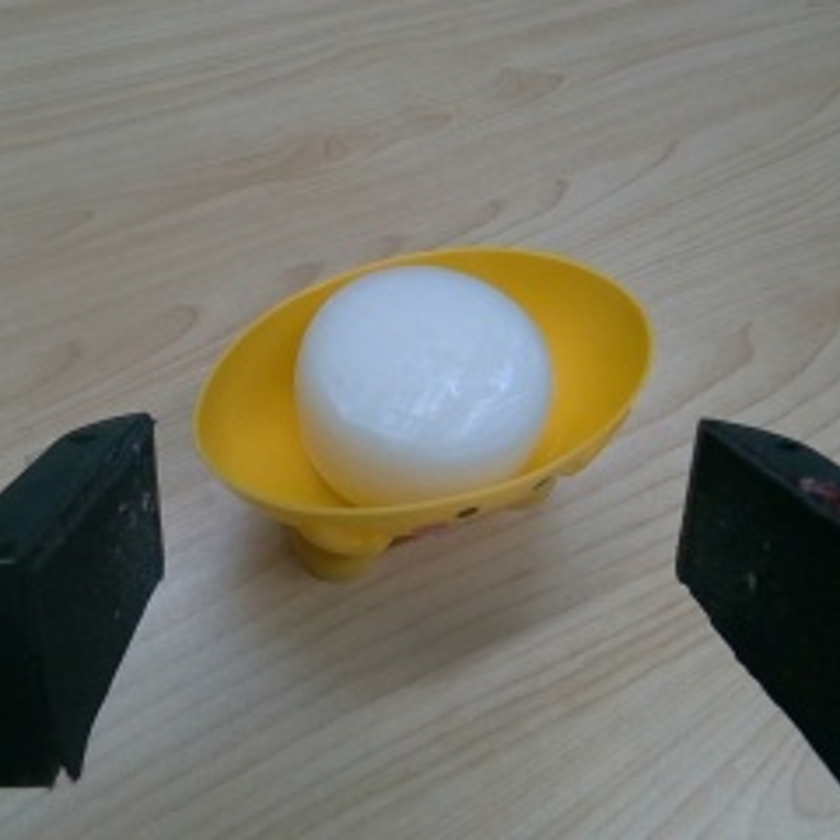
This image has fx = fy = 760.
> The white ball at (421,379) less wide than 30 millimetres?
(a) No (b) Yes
a
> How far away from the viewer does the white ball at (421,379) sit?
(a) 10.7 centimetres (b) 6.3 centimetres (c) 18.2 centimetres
c
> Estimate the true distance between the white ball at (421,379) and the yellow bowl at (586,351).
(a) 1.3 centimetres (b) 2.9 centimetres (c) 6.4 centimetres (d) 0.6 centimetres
c
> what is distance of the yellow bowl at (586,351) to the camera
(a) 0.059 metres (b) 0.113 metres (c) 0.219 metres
c
